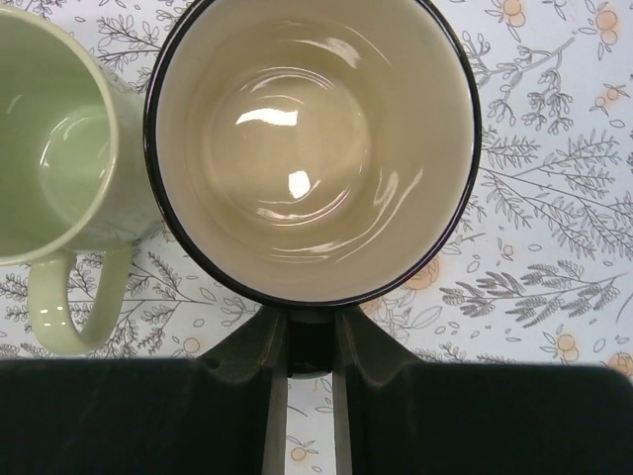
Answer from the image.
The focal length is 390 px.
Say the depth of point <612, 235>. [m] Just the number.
0.233

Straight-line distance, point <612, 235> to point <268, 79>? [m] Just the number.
0.232

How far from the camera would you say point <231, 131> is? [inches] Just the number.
4.6

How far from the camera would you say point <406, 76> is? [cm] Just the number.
10.7

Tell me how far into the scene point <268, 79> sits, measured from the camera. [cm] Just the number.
11.3

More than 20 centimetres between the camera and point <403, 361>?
No

